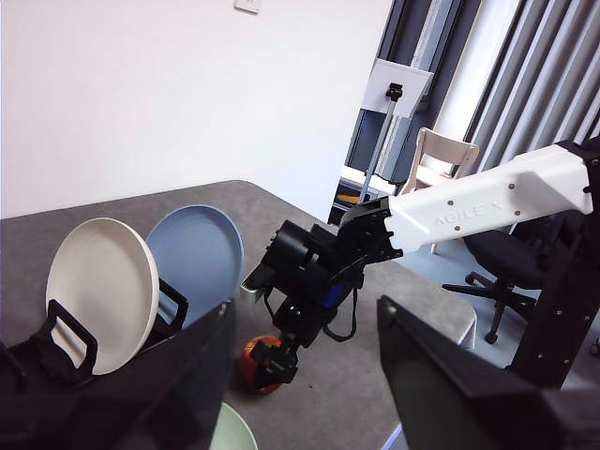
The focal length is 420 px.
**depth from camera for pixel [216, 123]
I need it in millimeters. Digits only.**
1135

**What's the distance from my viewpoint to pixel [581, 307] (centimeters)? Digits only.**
46.6

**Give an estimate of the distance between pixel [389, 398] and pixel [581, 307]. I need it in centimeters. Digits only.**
31.7

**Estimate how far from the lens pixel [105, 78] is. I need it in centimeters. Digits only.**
85.4

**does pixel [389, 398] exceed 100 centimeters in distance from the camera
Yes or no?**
no

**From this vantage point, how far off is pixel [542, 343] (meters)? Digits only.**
0.500

